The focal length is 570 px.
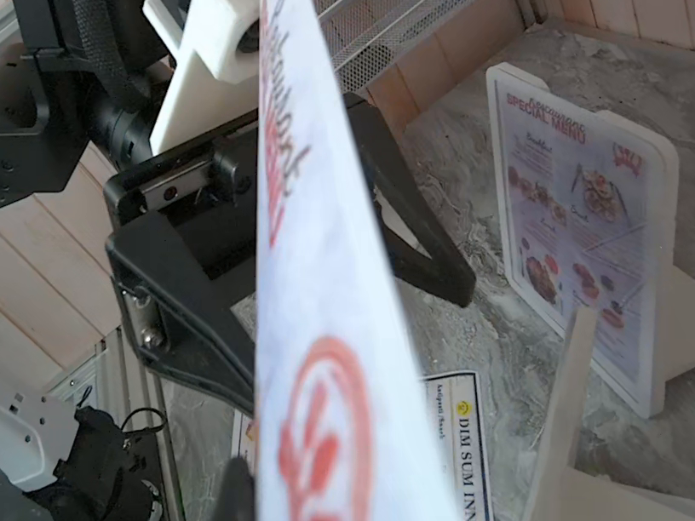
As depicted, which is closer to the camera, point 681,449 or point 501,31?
point 681,449

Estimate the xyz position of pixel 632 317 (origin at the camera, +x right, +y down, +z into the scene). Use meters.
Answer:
(0.192, 0.032, 0.442)

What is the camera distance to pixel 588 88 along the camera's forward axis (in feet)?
2.363

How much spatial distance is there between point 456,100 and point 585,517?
0.528 meters

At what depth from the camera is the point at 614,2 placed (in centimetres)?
75.4

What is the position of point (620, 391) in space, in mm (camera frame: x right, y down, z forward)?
(204, 88, 501)

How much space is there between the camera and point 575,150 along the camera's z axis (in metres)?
0.411

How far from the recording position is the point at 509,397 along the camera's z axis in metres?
0.542

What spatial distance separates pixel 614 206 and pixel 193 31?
1.035ft

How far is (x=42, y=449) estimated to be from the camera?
1.584ft

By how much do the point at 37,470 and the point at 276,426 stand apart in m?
0.499

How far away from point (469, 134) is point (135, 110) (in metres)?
0.586

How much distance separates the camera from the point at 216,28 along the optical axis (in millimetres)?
170

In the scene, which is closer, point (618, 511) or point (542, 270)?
point (618, 511)

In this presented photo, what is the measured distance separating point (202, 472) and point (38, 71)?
0.492 m

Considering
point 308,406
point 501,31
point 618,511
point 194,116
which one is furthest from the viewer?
point 501,31

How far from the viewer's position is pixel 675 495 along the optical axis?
17.77 inches

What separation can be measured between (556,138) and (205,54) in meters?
0.312

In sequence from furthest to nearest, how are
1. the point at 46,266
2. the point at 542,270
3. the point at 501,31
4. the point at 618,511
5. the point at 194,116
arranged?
the point at 501,31 > the point at 46,266 > the point at 542,270 > the point at 618,511 > the point at 194,116

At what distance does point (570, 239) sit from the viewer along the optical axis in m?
0.470

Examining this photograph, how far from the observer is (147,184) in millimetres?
205

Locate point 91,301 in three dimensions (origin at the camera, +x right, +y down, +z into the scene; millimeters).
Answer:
(-392, 57, 838)

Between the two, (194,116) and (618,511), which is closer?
(194,116)
